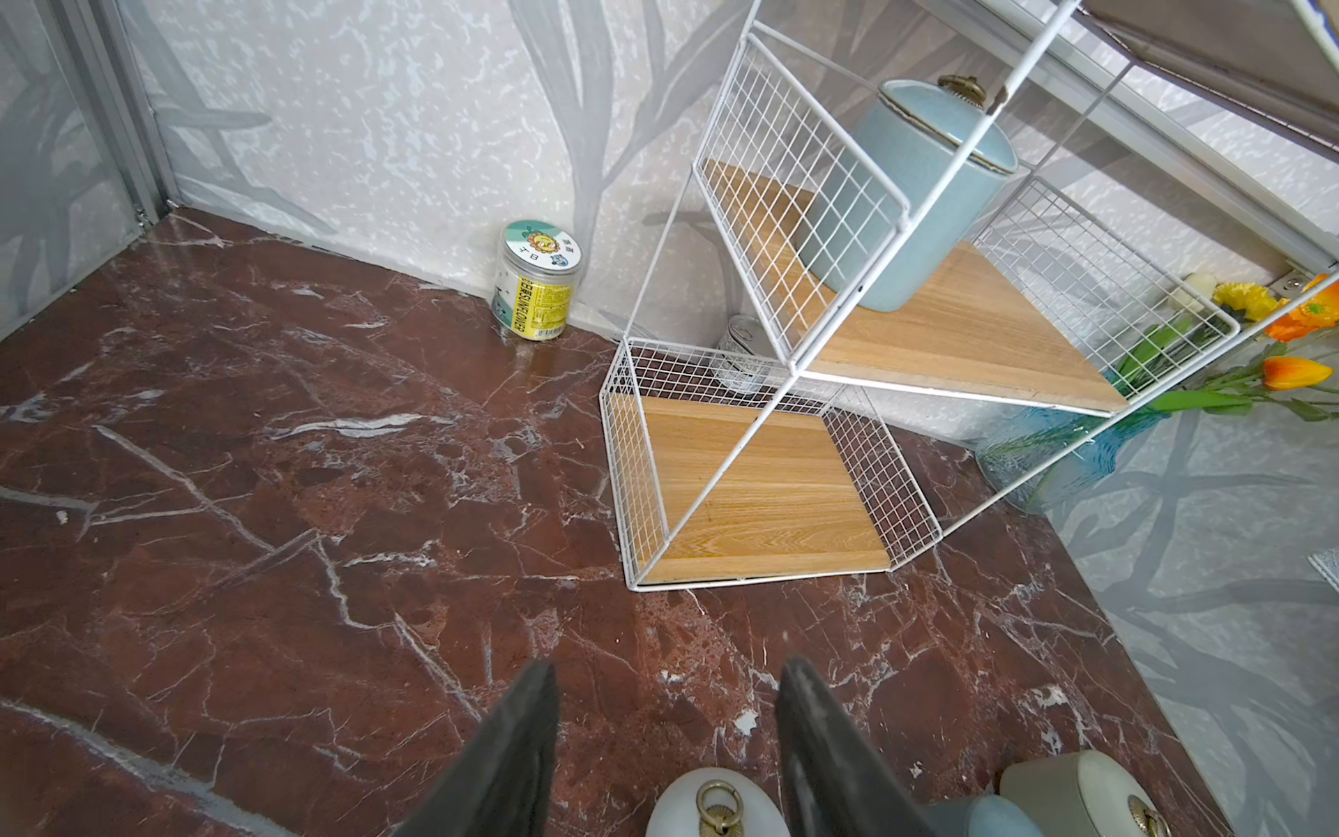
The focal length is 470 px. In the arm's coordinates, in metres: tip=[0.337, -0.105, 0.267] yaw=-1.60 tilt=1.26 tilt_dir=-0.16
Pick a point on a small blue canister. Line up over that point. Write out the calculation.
Small blue canister: pixel (913, 129)
Spot straight below the gripper: (491, 822)
Offset right in the picture ≈ 0.092 m
Offset up in the picture ≈ 0.211 m
Picture right, in the arm's axes = (cos(yaw), sin(yaw)) = (cos(-1.60), sin(-1.60)) = (-0.029, -1.000)
Picture up, in the arm's axes = (-sin(yaw), cos(yaw)) = (1.000, -0.029)
Move = offset right × picture right + offset up × picture up = 0.092 × (-0.029, -1.000) + 0.211 × (1.000, -0.029) = (0.208, -0.098) m
Goal = tip + move = (0.337, -0.105) + (0.208, -0.098) = (0.545, -0.203) m
Length of the move = √(0.208² + (-0.098)²) = 0.230 m
Lined up before the move (within 0.02 m)? 0.230 ≥ 0.02, so no
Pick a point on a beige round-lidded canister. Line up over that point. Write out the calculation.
Beige round-lidded canister: pixel (1076, 792)
Spot straight below the gripper: (491, 822)
Offset right in the picture ≈ 0.406 m
Offset up in the picture ≈ 0.024 m
Picture right, in the arm's axes = (cos(yaw), sin(yaw)) = (cos(-1.60), sin(-1.60)) = (-0.029, -1.000)
Picture up, in the arm's axes = (-sin(yaw), cos(yaw)) = (1.000, -0.029)
Move = offset right × picture right + offset up × picture up = 0.406 × (-0.029, -1.000) + 0.024 × (1.000, -0.029) = (0.012, -0.407) m
Goal = tip + move = (0.337, -0.105) + (0.012, -0.407) = (0.349, -0.512) m
Length of the move = √(0.012² + (-0.407)²) = 0.407 m
Lined up before the move (within 0.02 m)? 0.407 ≥ 0.02, so no
